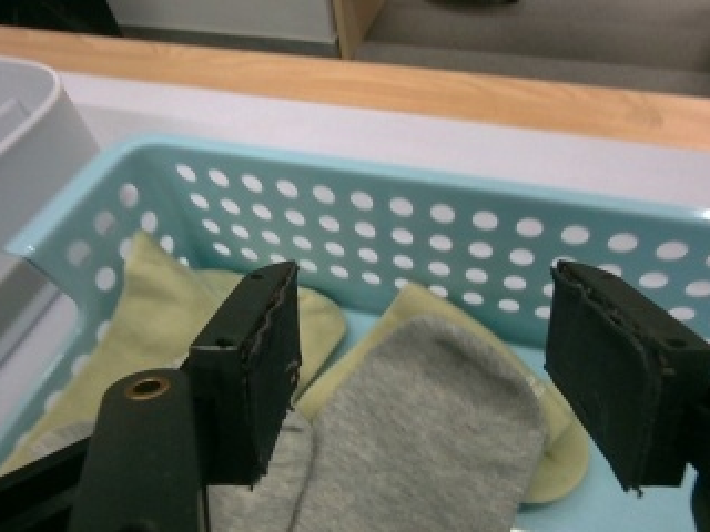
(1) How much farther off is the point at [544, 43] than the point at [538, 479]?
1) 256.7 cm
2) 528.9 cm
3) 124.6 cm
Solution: 3)
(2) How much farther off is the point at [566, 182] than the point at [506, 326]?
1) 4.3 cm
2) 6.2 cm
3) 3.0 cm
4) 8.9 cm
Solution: 2)
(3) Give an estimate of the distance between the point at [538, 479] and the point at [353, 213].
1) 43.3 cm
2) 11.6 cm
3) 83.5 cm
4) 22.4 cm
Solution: 2)
